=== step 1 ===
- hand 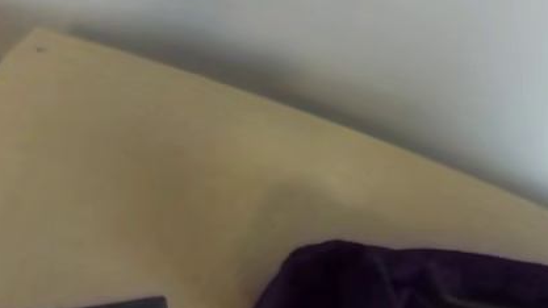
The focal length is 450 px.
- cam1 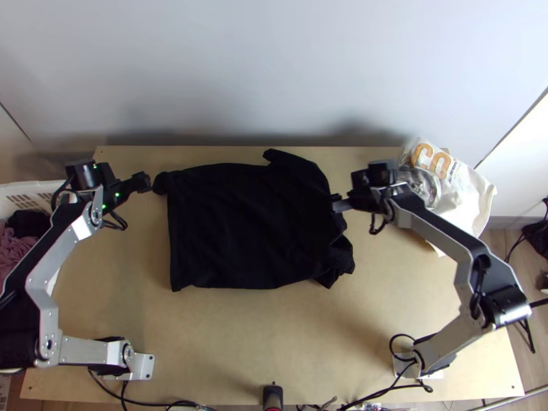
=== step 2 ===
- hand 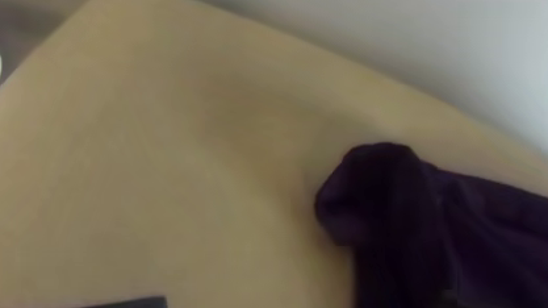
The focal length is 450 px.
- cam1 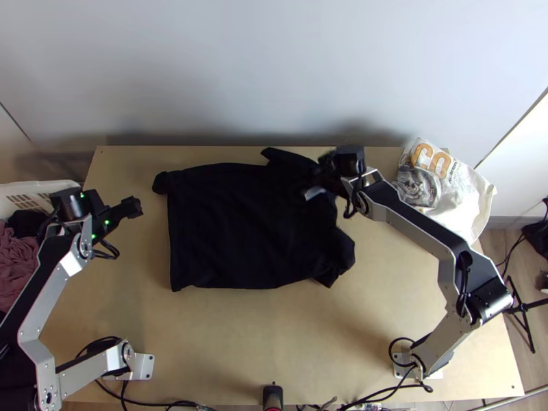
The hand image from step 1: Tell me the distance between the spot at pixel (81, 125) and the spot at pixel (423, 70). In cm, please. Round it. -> 33 cm
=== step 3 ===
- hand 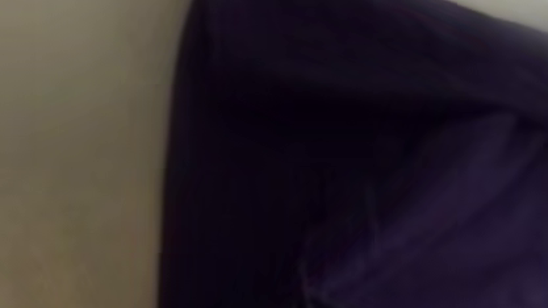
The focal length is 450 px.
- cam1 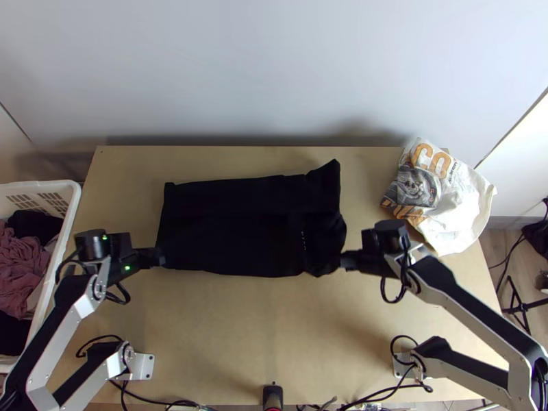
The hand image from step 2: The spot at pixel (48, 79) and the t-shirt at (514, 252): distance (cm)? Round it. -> 36 cm
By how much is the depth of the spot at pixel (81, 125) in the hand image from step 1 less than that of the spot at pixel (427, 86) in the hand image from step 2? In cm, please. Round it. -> 25 cm
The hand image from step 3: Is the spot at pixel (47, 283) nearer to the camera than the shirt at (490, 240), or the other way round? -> the spot at pixel (47, 283)
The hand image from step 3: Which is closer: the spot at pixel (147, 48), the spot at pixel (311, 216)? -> the spot at pixel (311, 216)
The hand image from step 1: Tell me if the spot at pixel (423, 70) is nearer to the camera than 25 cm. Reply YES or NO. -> NO
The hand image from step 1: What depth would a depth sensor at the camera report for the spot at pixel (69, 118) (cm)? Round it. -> 30 cm
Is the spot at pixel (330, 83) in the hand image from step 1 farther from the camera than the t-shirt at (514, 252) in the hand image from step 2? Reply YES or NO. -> YES
